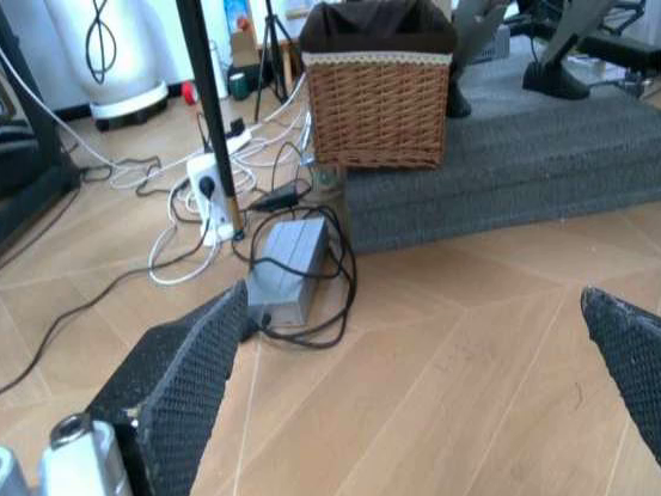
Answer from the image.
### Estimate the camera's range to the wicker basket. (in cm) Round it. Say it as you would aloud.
eighty-two centimetres

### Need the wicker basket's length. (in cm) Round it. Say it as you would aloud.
twenty-nine centimetres

